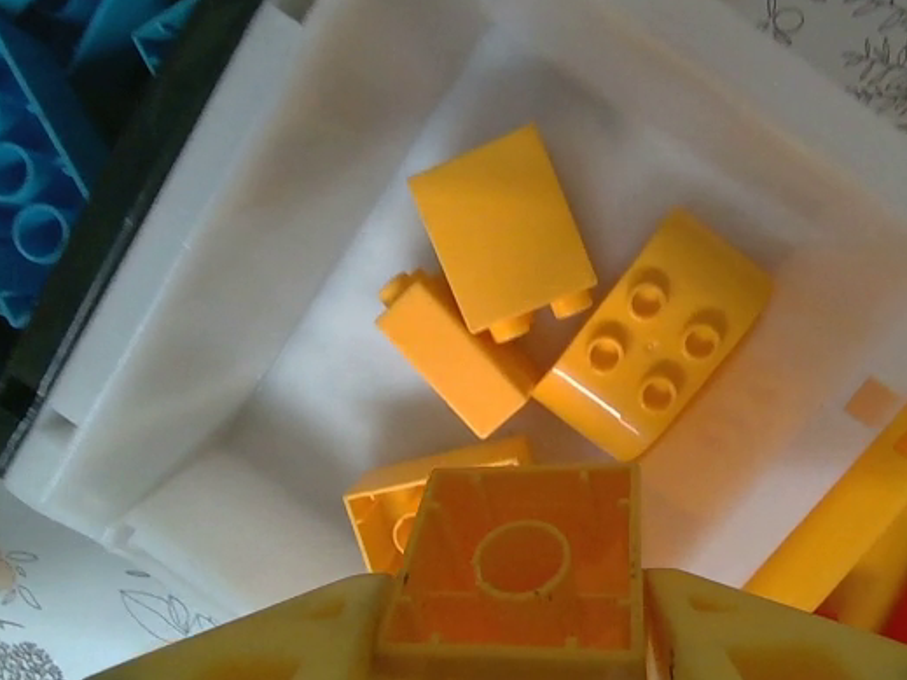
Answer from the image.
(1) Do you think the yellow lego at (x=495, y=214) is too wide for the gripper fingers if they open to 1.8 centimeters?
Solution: yes
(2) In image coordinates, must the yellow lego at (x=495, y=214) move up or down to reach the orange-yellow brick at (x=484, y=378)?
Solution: down
